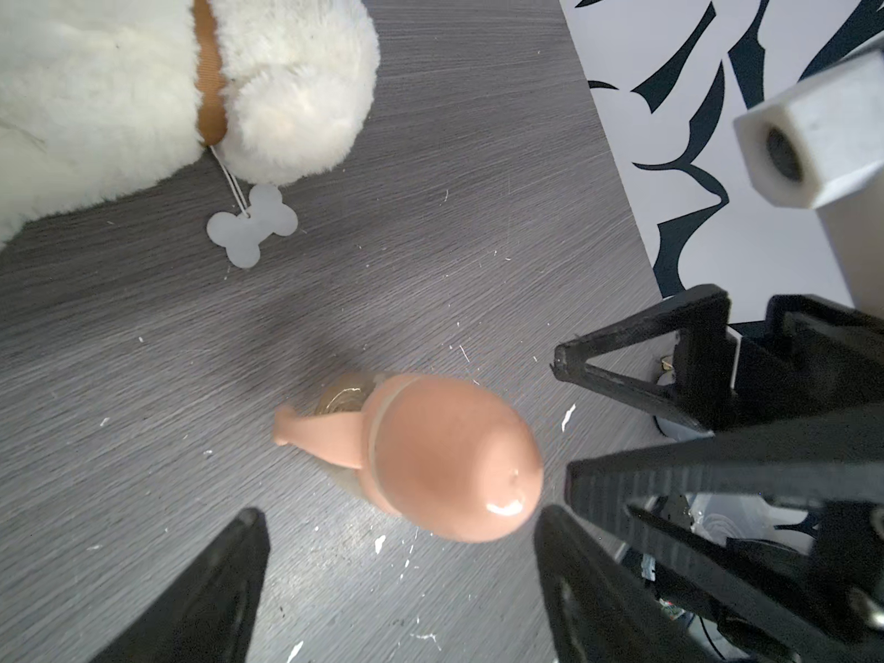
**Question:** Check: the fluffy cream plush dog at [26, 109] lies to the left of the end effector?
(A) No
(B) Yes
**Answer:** B

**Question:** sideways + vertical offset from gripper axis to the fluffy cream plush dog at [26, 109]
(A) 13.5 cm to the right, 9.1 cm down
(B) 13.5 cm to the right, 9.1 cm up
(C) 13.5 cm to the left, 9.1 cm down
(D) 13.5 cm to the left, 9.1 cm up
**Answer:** D

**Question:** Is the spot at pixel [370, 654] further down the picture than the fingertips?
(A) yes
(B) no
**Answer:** A

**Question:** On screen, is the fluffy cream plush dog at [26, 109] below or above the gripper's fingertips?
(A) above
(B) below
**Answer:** A

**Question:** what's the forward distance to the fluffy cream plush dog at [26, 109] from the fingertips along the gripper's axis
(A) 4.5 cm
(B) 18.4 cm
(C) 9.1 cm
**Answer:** C

